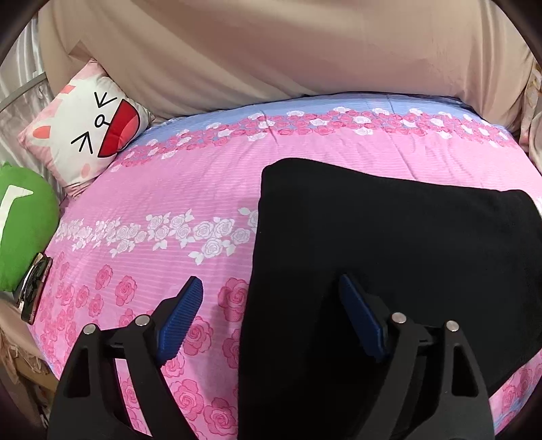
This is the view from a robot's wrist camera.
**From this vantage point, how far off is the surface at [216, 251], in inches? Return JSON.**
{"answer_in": 7.9}

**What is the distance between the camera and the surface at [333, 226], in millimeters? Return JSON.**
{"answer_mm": 152}

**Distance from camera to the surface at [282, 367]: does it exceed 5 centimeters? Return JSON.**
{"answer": true}

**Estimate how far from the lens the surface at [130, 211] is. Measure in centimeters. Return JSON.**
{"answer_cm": 27.8}

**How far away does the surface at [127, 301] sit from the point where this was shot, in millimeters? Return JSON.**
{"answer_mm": 170}

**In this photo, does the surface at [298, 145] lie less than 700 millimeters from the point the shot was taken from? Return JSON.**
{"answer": true}

